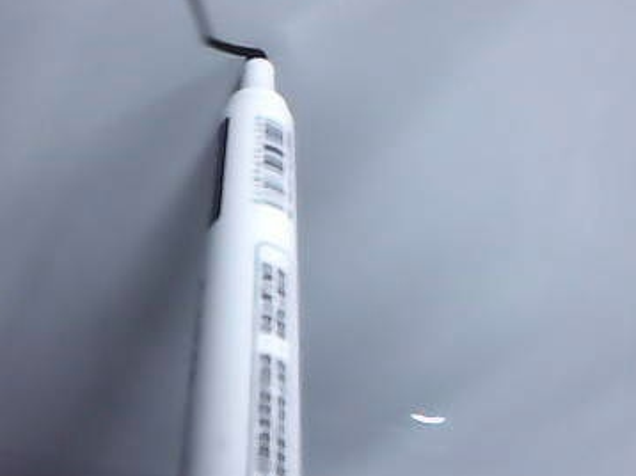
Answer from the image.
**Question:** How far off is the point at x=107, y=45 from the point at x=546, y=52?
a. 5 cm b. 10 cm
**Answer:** b. 10 cm

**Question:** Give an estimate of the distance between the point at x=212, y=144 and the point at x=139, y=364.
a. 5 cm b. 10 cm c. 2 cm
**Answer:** b. 10 cm

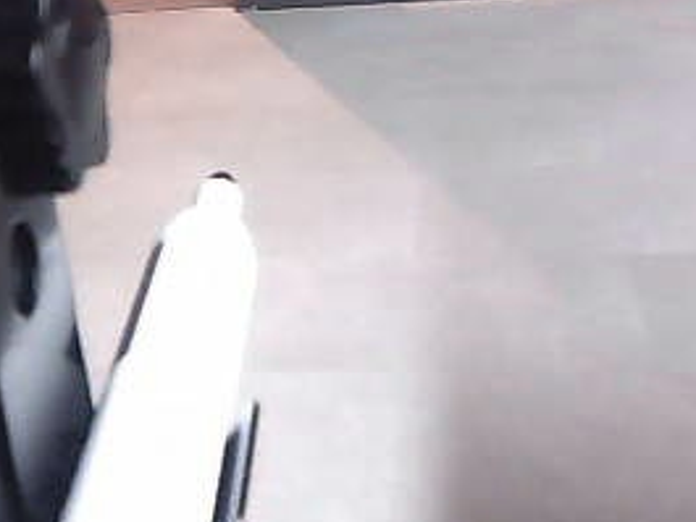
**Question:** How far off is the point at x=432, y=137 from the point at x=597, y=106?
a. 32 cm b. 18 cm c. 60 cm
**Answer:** a. 32 cm

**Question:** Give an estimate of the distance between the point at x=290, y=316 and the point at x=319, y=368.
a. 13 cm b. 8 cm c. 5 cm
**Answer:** a. 13 cm

